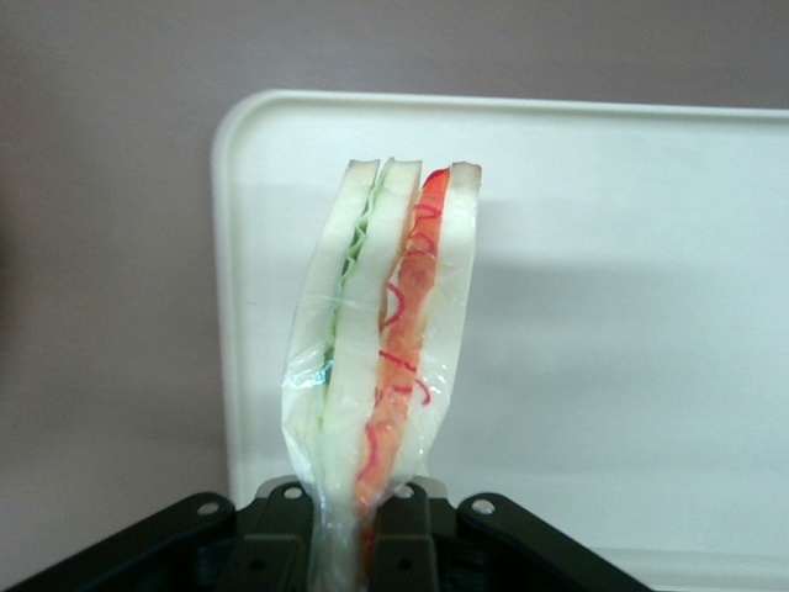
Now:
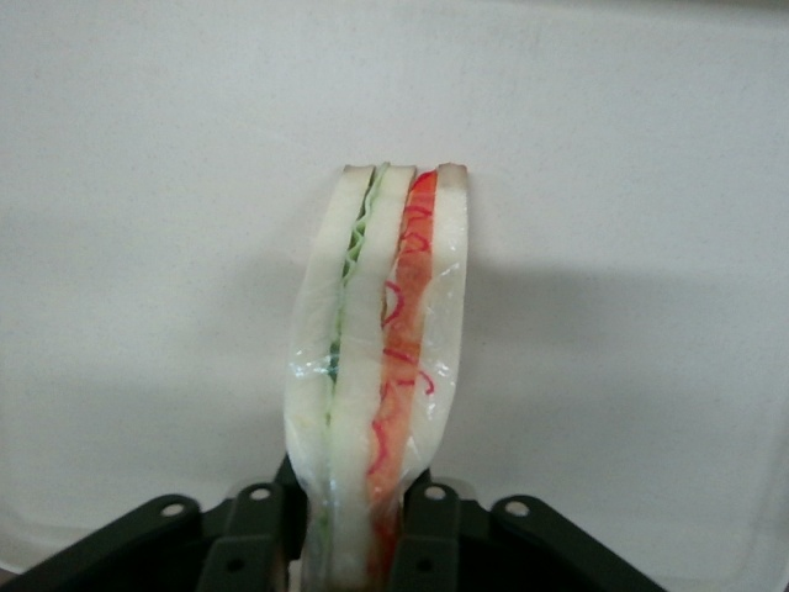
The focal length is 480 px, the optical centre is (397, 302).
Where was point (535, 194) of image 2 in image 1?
[696, 266]
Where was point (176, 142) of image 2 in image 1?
hidden
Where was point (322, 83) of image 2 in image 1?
[538, 192]
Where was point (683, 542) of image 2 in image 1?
out of view
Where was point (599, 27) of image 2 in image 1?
[749, 143]
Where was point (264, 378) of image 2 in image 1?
[480, 412]
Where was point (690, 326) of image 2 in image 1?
out of view
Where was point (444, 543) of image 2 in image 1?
on the gripper
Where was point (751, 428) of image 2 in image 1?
out of view
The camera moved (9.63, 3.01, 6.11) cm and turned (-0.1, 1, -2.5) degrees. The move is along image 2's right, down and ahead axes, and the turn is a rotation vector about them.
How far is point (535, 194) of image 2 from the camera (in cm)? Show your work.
Same point in image 1: (696, 266)
Lens distortion: small
With the camera's turn undone = (696, 266) rotated by (0.1, -1, 2.5) degrees = (686, 278)
Disparity in x = 686 - 535 = 151 px
Pixels from centre = 686 - 397 = 289 px
Depth = (focal length * move right - pixels from centre * move ahead) / disparity = (480 * 9.63 - 289 * 6.11) / 151 = (4622.4 - 1765.79) / 151 = 2856.61 / 151 = 18.9 cm
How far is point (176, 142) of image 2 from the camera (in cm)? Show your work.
Same point in image 1: hidden, so can't triangulate
Estimated depth ~ 18.4 cm
